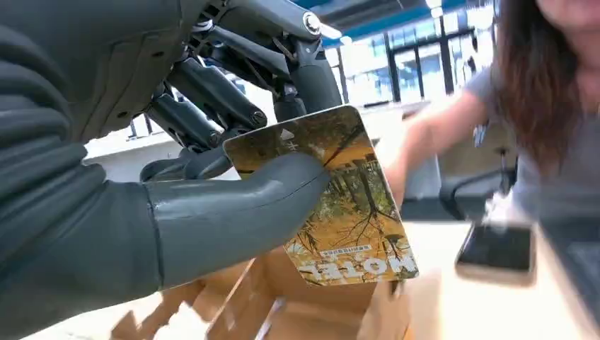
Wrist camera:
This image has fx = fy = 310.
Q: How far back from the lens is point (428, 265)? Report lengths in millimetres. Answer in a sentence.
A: It's 406 mm away.
